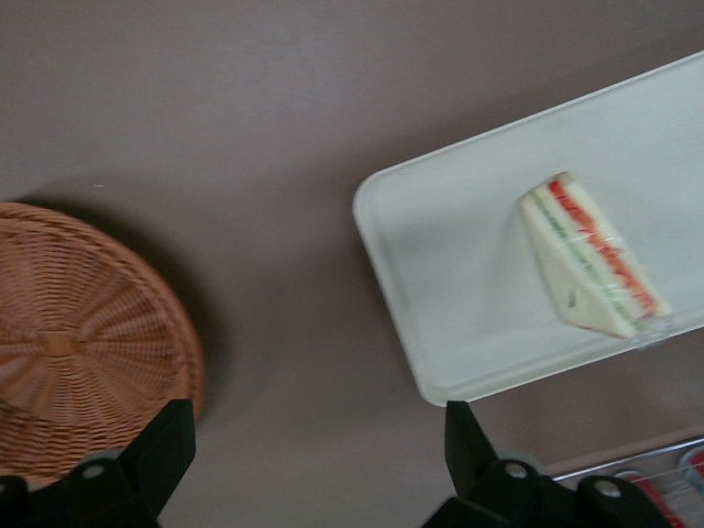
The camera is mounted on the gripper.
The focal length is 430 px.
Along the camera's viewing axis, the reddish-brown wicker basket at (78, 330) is forty-one centimetres out.
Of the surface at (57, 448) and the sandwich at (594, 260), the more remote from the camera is the surface at (57, 448).
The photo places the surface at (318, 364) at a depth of forty-five centimetres.
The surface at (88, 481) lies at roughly ten centimetres from the camera.
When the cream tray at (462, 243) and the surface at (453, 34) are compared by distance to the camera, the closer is the surface at (453, 34).
